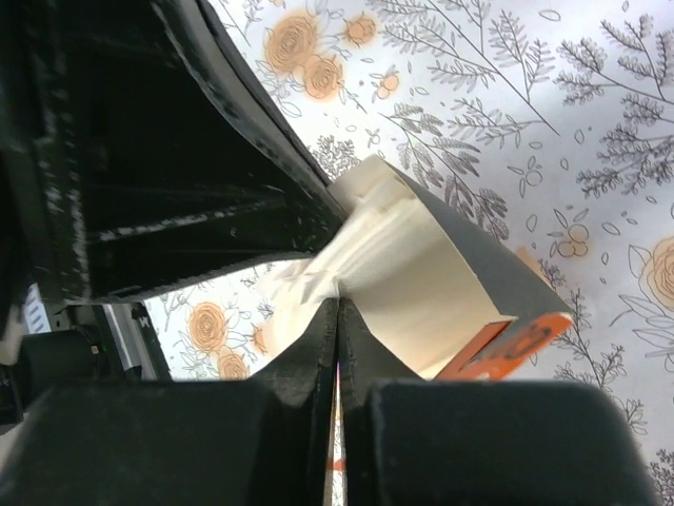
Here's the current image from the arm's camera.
- In terms of distance from the camera, does pixel (657, 322) exceed pixel (153, 113)? Yes or no?
- Yes
- Check whether the distance from the camera to pixel (427, 97) is below 0.39 metres. Yes or no?
- Yes
- Which is closer: pixel (561, 219), pixel (411, 227)?
- Pixel (411, 227)
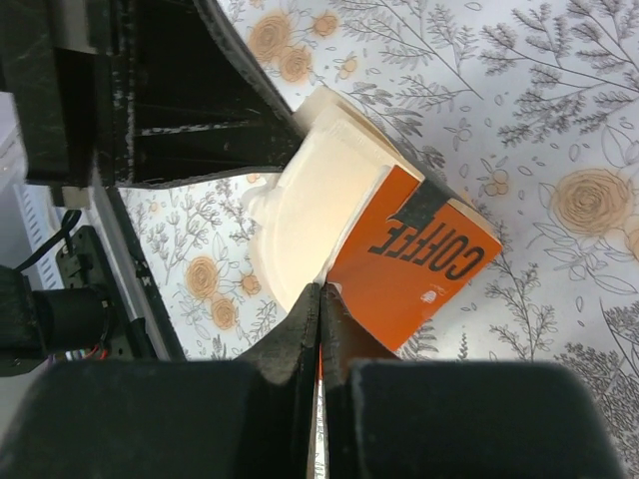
- Check whether the distance from the camera to pixel (531, 205) is below 0.2 metres. Yes or no?
- No
- Which is closer: pixel (120, 107), pixel (263, 40)?
- Pixel (120, 107)
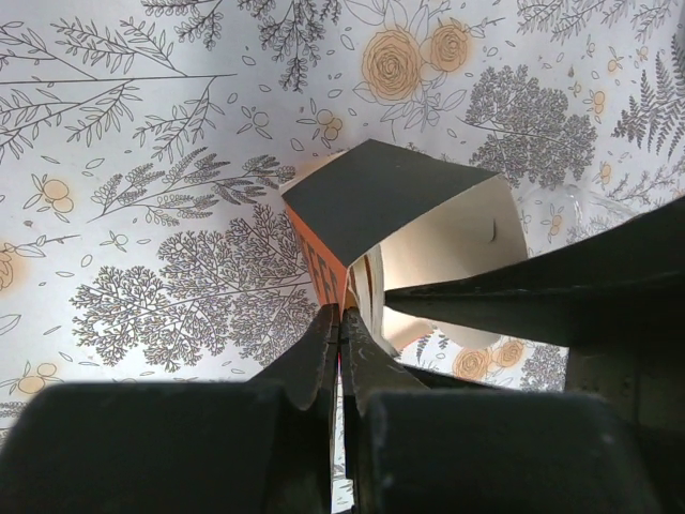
- Check whether the distance from the camera to pixel (457, 18) is below 0.51 metres. Yes or no?
- Yes
- Which is closer: pixel (619, 289), pixel (533, 148)?
- Pixel (619, 289)
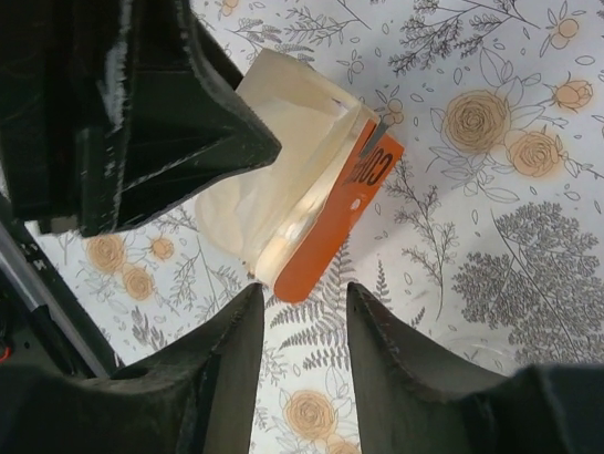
- Check whether the distance from the camera to pixel (322, 342) is below 0.2 metres. Yes or no?
- No
- Which is closer: pixel (173, 274), pixel (497, 50)?
- Pixel (497, 50)
